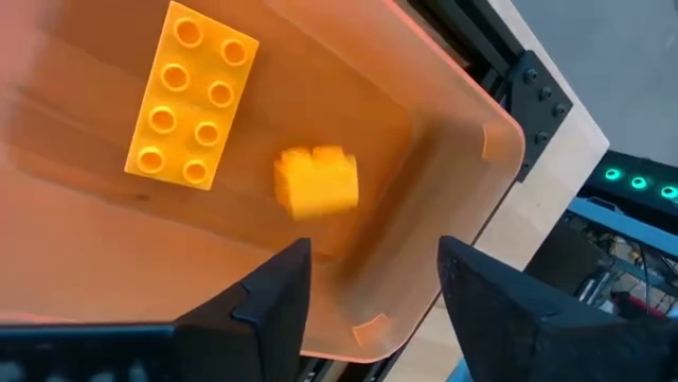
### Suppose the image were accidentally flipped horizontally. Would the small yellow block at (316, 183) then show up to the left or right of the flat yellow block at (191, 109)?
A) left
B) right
A

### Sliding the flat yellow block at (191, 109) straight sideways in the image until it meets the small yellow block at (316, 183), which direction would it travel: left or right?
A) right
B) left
A

